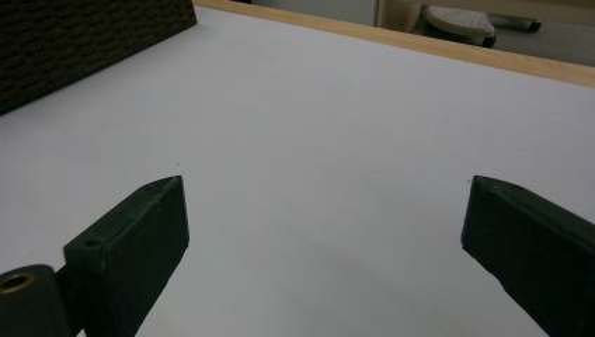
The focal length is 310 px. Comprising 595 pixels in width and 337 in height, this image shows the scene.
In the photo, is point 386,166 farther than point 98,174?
No

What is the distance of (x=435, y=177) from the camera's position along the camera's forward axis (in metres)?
0.240

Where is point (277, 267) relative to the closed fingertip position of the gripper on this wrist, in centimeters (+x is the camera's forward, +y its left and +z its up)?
(8.5, 2.2, -5.8)

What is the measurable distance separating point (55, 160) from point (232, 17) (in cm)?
36.7

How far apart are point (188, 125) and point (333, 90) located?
0.524 ft

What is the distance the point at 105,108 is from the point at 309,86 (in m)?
0.237

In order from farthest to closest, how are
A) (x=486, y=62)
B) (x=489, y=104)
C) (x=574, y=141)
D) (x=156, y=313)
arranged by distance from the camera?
1. (x=486, y=62)
2. (x=489, y=104)
3. (x=574, y=141)
4. (x=156, y=313)

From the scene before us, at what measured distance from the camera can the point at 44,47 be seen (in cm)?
36.1

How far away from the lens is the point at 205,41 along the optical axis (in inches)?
18.30

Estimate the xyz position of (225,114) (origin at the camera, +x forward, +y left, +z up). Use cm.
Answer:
(32.4, 7.6, 5.7)

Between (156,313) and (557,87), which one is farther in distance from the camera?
(557,87)

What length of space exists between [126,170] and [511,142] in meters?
0.339

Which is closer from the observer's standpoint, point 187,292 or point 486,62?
point 187,292

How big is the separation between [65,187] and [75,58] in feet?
0.713

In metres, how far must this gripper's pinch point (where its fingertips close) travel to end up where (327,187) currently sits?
0.131

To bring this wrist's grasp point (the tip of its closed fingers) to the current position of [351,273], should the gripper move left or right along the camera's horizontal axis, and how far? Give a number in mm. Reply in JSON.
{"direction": "right", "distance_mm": 25}

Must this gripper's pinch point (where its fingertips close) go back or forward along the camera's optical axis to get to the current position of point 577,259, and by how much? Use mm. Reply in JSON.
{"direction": "back", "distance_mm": 51}

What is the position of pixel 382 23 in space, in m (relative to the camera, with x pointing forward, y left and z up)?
(1.415, -0.398, 0.676)

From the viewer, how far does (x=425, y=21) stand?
5.879 ft

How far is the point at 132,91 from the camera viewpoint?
0.373 meters

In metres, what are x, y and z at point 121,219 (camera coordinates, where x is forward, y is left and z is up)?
(0.068, 0.039, -0.012)

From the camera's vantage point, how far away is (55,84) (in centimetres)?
38.2

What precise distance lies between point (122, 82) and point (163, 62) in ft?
0.202

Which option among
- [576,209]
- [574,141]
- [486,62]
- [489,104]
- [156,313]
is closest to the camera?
[156,313]

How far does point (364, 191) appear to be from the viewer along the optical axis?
0.776 feet

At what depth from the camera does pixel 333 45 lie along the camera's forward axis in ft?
1.368

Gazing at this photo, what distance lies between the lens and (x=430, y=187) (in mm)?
233
